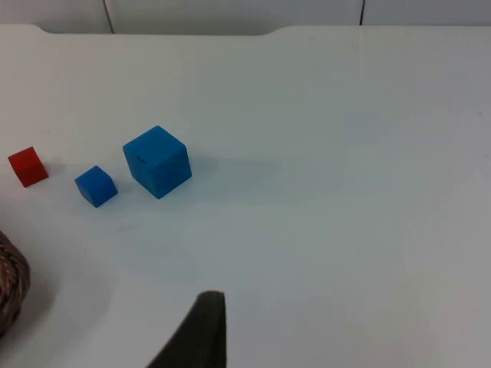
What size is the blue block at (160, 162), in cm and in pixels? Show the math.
Actual span ≈ 6.7 cm
Endpoints: (141, 134), (176, 186)
Apparent span = √((176 − 141)² + (186 − 134)²) = 63 px
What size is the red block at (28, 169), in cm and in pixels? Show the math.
Actual span ≈ 3.7 cm
Endpoints: (20, 152), (35, 182)
Apparent span = √((35 − 20)² + (182 − 152)²) = 34 px
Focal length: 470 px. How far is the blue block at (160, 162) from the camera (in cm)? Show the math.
Distance = focal length × actual span / apparent span = 470 × 6.7 / 63 = 50.0 cm
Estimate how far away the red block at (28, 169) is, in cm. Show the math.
Distance = focal length × actual span / apparent span = 470 × 3.7 / 34 = 51.1 cm
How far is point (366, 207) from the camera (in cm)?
49.1
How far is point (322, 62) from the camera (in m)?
0.667
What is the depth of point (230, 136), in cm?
57.4
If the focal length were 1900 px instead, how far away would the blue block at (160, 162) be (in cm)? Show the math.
Distance = focal length × actual span / apparent span = 1900 × 6.7 / 63 = 202.1 cm
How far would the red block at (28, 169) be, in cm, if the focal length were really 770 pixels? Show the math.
Distance = focal length × actual span / apparent span = 770 × 3.7 / 34 = 83.8 cm
